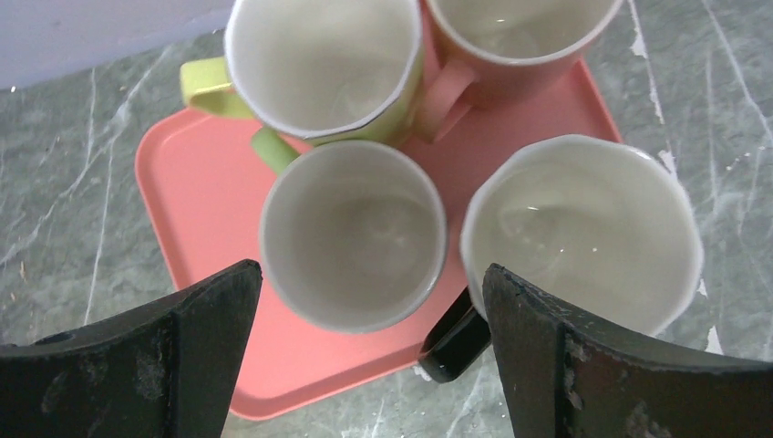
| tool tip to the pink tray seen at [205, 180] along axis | 4.7 in |
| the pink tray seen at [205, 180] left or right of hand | left |
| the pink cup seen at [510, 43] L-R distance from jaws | right: 3.3 in |
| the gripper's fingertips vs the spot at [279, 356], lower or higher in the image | higher |
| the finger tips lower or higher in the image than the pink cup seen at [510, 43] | lower |
